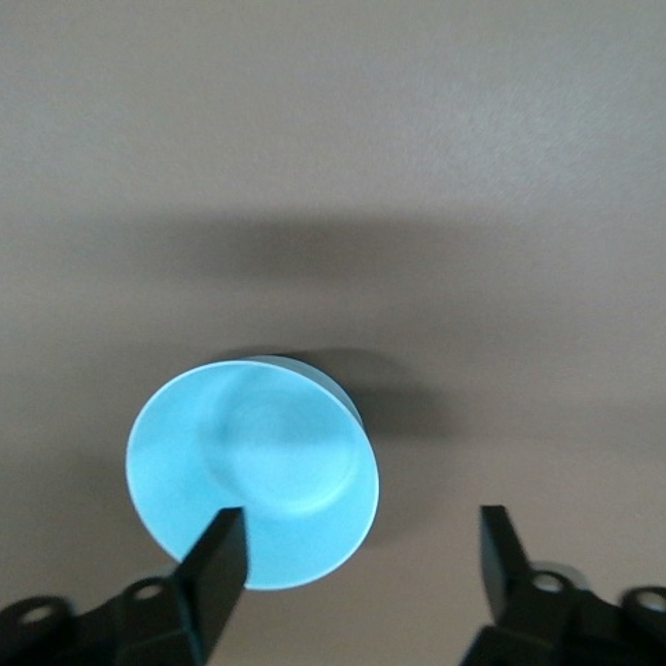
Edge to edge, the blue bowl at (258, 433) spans 11.8 cm.
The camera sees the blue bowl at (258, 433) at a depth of 29.0 cm.
